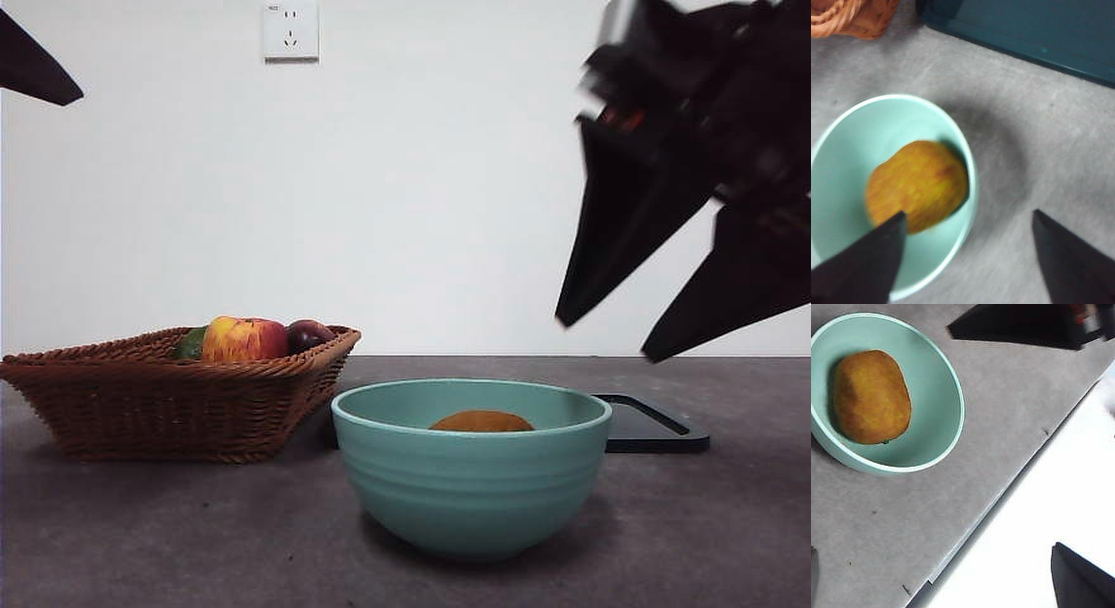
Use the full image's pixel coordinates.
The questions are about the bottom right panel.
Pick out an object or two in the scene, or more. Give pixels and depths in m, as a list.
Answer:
- golden fruit (872, 395): 0.304 m
- bowl (944, 425): 0.338 m

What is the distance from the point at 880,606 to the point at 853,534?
0.173ft

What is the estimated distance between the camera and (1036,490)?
16.37 inches

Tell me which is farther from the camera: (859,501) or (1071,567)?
(859,501)

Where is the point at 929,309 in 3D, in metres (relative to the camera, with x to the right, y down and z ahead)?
(-0.032, -0.141, 0.422)

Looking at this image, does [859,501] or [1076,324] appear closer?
[1076,324]

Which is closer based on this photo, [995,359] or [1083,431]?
[995,359]

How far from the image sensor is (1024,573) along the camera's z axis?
0.377 meters

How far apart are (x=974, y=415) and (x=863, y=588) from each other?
0.184 meters

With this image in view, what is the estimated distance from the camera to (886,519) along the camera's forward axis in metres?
0.327

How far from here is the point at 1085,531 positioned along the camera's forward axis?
0.431 m

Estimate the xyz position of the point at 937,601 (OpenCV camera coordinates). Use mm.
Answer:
(-19, 107, 327)

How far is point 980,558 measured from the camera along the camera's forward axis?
1.177 feet

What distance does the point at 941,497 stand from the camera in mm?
359

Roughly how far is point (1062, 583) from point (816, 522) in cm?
22.5

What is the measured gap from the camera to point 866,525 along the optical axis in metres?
0.317

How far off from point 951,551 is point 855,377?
0.498ft

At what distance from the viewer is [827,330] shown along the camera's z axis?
29.9 cm
